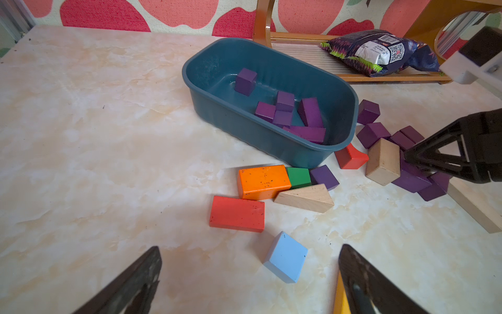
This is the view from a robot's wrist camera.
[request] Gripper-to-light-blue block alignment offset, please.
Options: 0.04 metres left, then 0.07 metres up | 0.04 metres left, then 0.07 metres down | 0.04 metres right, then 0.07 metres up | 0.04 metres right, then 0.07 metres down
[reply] 0.04 metres right, then 0.07 metres down
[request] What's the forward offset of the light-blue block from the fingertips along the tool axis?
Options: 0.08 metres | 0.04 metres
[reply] 0.04 metres
